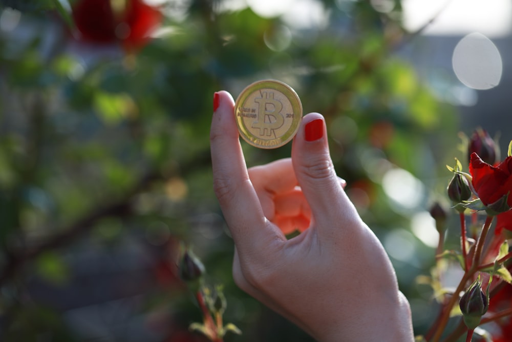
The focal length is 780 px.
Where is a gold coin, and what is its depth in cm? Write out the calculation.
Position in the image: (268, 114)
Edges: (262, 147), (273, 80)
Span in the image = √((273 - 262)² + (147 - 80)²) = 68 px
Actual span ≈ 2.9 cm
Depth = focal length · actual span / span in the image = 780 · 2.9 / 68 = 33.3 cm
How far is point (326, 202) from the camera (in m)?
0.31
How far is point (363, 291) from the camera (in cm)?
31.1
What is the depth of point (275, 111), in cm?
33.2
